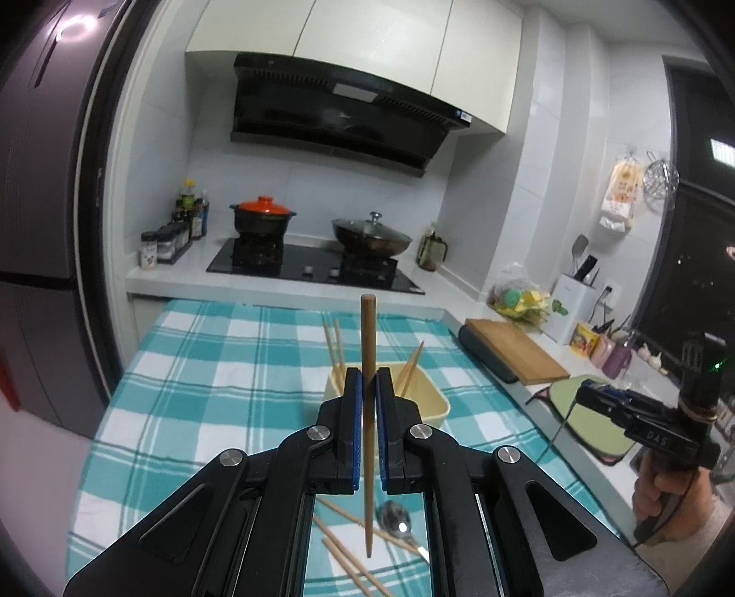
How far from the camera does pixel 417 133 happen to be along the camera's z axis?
1011 millimetres

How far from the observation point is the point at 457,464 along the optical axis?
0.06 metres

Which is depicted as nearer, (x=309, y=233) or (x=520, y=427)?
(x=520, y=427)

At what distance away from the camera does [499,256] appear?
101.8 centimetres

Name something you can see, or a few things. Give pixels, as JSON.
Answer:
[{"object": "upright chopstick", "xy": [368, 349]}]

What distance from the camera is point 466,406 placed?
56.5 centimetres

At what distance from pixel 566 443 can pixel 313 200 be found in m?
1.27

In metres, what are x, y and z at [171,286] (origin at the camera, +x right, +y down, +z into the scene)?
(-0.532, -0.048, 0.646)

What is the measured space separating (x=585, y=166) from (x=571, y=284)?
0.48 m

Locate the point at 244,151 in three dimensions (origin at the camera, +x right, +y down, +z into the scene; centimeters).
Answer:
(-52.0, -65.9, 101.7)

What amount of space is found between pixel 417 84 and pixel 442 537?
1.09 m

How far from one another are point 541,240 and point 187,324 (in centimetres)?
125.3

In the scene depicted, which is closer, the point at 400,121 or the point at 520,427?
the point at 520,427

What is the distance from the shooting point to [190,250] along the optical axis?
2.882 ft

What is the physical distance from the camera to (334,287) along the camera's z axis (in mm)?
879

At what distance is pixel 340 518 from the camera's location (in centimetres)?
29.3

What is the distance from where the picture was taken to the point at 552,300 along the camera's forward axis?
36.34 inches

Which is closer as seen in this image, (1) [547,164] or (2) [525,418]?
(2) [525,418]
